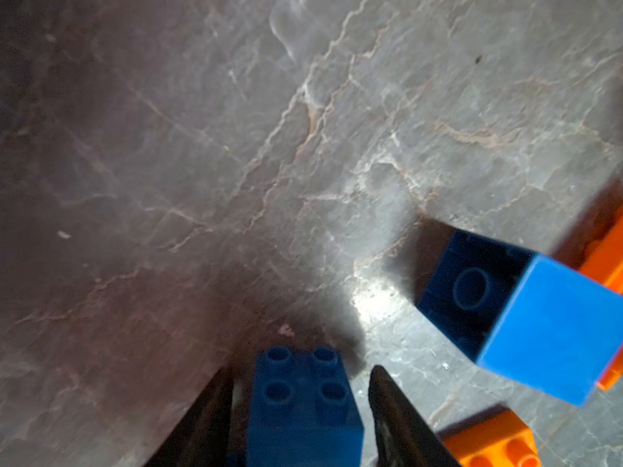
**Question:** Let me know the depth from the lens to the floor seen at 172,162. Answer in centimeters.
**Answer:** Roughly 8.2 cm from the viewpoint.

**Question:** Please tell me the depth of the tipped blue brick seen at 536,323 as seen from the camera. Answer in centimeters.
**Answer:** Its depth is about 7.2 cm.

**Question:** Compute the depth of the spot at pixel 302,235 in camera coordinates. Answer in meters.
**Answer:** Looks like 0.092 m.

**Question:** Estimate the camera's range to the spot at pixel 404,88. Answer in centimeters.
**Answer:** Around 8.6 cm.

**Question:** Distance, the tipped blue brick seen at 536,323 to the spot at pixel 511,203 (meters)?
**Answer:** I get 0.044 m.

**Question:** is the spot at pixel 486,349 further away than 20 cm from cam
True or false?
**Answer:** false

